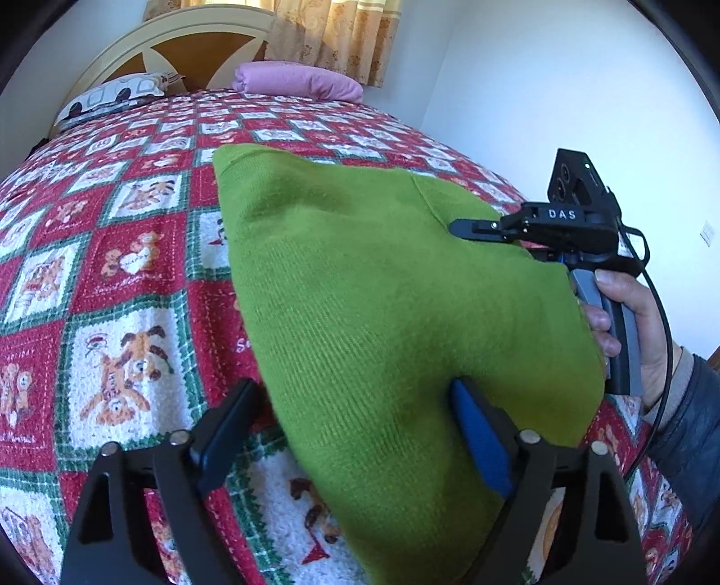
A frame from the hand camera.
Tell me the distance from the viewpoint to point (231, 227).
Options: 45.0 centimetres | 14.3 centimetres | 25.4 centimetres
14.3 centimetres
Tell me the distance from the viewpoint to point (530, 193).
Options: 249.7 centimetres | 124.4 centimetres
124.4 centimetres
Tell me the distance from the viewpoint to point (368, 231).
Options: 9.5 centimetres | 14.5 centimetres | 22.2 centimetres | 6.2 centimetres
14.5 centimetres
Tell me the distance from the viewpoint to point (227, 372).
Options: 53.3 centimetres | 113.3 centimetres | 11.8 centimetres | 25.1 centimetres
11.8 centimetres
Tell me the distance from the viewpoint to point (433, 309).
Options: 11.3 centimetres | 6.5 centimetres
11.3 centimetres
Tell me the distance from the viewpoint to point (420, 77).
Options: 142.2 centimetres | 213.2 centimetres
142.2 centimetres
